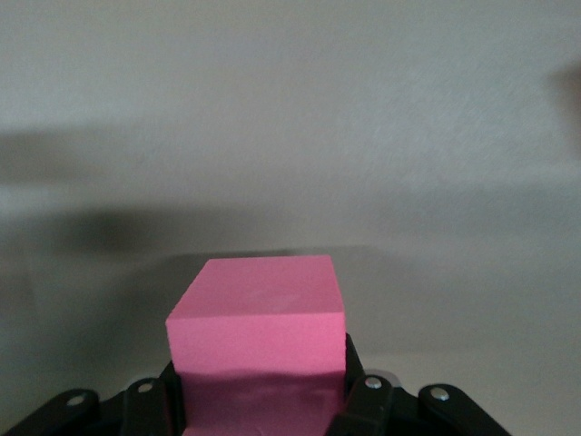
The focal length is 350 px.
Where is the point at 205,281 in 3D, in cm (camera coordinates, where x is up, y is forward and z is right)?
(-2.6, 14.8, -3.7)

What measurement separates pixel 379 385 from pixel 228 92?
18.0 cm

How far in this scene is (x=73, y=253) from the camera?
228 millimetres

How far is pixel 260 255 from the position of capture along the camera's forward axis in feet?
0.742

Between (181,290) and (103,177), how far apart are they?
87 millimetres

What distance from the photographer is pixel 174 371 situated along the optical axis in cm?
12.4

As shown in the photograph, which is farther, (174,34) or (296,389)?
(174,34)

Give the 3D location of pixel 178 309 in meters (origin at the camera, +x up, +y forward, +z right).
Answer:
(-0.031, 0.122, -0.040)

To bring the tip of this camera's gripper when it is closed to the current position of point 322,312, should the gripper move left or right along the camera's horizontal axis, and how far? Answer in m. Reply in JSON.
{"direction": "right", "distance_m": 0.021}

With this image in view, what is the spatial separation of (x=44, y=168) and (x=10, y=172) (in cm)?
2.3

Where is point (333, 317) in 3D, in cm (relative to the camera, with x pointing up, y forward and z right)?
(-3.2, 11.4, 1.3)

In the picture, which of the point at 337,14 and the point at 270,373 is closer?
the point at 270,373

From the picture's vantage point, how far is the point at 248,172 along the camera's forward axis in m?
0.220

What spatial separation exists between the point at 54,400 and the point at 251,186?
14.6 cm

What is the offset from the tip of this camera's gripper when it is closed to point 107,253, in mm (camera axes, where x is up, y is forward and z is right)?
(37, 64, -110)

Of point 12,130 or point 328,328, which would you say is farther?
point 12,130

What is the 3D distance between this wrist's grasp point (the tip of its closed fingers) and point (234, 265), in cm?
4.1

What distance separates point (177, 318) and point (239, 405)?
0.037 metres

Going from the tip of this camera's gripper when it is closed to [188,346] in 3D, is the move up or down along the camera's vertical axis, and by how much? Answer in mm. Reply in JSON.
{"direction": "up", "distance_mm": 17}

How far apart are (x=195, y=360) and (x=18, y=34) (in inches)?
9.06

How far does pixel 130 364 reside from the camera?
0.236 m

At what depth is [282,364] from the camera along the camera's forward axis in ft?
0.380

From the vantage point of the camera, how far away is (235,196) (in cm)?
22.2

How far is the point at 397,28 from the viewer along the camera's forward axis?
20.9cm

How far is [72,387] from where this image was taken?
238 millimetres
